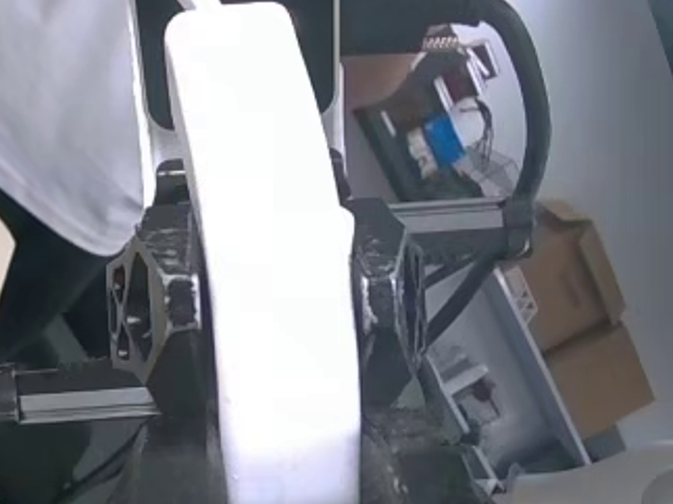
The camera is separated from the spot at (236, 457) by 3.1 inches.
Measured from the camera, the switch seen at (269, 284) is 3.2 inches away.
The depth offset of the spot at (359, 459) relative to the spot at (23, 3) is -22.5 inches.
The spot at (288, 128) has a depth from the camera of 3.6 inches.
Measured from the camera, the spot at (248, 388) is 3.1 inches away.
